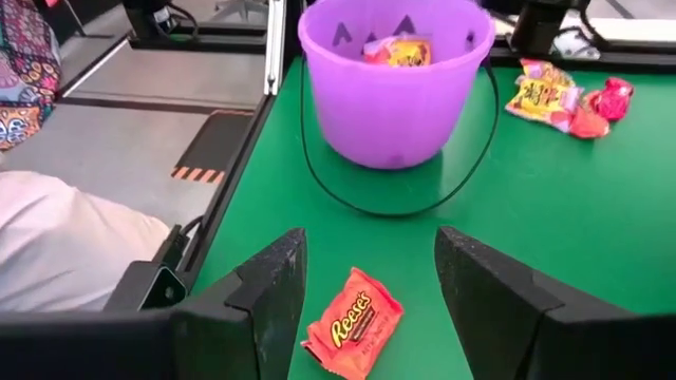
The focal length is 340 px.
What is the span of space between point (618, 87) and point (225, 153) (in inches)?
57.11

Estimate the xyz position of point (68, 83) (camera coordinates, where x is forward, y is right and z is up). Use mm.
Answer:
(2039, -1610, 625)

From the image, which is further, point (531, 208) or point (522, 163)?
point (522, 163)

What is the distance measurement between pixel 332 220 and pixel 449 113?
14.6cm

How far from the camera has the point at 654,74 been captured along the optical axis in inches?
19.21

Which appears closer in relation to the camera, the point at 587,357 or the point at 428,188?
the point at 587,357

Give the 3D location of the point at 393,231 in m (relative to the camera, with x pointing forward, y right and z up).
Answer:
(0.322, 0.054, -0.041)

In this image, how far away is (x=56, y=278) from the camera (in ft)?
1.60

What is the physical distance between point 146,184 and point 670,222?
5.334 ft

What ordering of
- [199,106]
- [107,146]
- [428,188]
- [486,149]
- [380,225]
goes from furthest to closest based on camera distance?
[199,106] > [107,146] > [486,149] > [428,188] > [380,225]

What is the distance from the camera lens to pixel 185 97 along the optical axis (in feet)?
6.27

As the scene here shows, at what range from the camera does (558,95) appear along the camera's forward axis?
0.42 m

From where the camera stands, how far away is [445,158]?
38.3 cm

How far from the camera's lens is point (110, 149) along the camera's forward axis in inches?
64.30

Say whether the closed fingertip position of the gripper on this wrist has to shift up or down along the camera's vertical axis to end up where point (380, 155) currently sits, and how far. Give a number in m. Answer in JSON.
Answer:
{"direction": "up", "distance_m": 0.050}

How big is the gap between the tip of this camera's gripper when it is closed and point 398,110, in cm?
19.8

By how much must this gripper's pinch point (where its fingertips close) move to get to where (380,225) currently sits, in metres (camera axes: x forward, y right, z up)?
(0.217, 0.032, -0.017)

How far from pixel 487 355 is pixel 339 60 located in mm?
234

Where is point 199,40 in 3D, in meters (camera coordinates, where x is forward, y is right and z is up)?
(0.551, -0.222, 0.238)

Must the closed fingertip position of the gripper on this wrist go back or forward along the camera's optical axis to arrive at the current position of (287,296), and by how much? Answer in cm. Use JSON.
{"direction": "back", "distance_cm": 2.8}

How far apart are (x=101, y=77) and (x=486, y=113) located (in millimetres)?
2387

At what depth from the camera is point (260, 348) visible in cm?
6.3

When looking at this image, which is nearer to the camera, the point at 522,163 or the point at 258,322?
the point at 258,322

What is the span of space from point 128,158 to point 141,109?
0.39 m

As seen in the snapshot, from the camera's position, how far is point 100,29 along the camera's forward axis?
253.2 centimetres

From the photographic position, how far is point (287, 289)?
8.1 cm

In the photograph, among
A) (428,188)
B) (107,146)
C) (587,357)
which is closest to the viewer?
(587,357)
